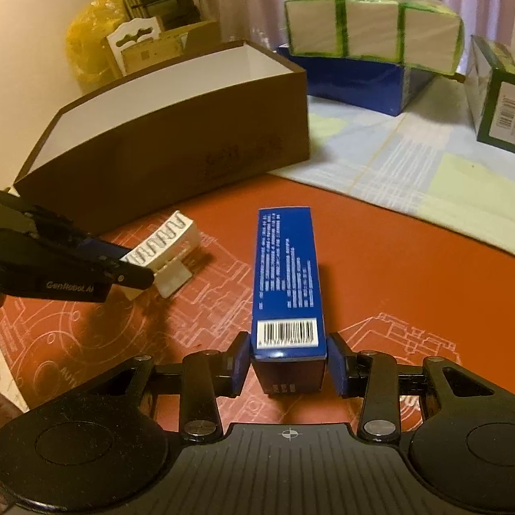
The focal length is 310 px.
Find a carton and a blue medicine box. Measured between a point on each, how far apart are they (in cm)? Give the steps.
Carton: pixel (184, 127), depth: about 26.8 cm
Blue medicine box: pixel (289, 342), depth: about 12.9 cm
Offset in the image plane: about 19.8 cm
Depth offset = 26.8 - 12.9 = 13.9 cm
Straight-line distance = sqrt(offset in the image plane^2 + depth offset^2) = sqrt(19.8^2 + 13.9^2) = 24.2 cm
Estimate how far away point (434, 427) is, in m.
0.054
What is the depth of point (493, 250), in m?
0.256
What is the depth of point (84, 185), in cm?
26.2
